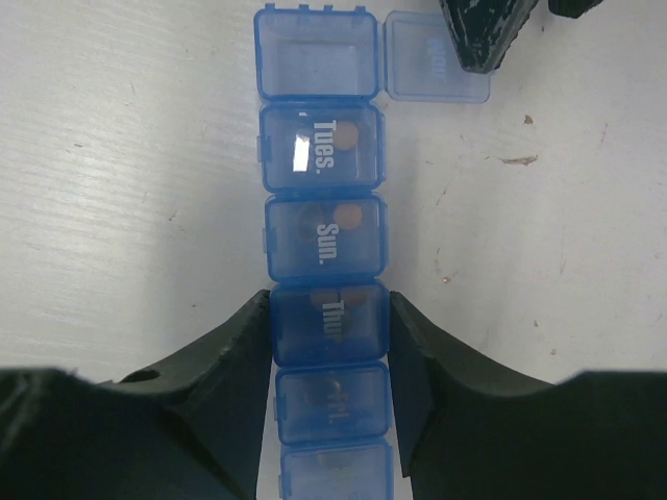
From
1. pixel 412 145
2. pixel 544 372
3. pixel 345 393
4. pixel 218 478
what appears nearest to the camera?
pixel 218 478

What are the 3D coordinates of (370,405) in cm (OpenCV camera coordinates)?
(1.2, 5.2, 13.7)

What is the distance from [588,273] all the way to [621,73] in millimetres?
85

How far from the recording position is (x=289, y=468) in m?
0.14

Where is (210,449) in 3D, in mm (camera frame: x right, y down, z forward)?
(-21, 34, 69)

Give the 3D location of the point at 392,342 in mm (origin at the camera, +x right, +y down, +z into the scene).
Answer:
(19, 29, 132)

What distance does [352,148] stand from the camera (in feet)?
0.42

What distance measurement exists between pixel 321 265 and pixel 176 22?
0.10 metres

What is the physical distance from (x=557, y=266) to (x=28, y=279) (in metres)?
0.20

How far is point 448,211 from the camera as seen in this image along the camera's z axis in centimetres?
16.2

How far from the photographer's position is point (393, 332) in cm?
12.9

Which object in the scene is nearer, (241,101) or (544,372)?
(241,101)

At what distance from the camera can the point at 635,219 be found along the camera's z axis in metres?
0.18

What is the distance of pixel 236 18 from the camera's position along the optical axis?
5.44 inches

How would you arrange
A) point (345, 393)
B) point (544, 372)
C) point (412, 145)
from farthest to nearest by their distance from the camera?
point (544, 372)
point (412, 145)
point (345, 393)

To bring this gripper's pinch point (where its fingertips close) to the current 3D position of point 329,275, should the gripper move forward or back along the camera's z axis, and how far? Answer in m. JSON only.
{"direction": "back", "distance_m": 0.018}

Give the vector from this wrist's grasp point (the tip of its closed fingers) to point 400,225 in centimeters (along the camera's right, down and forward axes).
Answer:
(2.7, -2.8, 0.9)

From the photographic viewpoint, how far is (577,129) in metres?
0.17

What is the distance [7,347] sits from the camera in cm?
13.9

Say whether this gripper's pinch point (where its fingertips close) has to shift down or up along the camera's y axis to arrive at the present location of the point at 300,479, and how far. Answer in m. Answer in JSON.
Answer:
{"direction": "down", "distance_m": 0.059}

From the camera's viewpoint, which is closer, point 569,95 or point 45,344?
point 45,344

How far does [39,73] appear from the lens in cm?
13.0

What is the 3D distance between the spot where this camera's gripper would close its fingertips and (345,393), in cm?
3.3

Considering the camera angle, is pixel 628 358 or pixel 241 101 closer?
pixel 241 101

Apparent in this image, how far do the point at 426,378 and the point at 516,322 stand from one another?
106 mm

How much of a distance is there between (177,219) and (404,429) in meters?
0.10

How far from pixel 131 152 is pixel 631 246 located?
20.8 cm
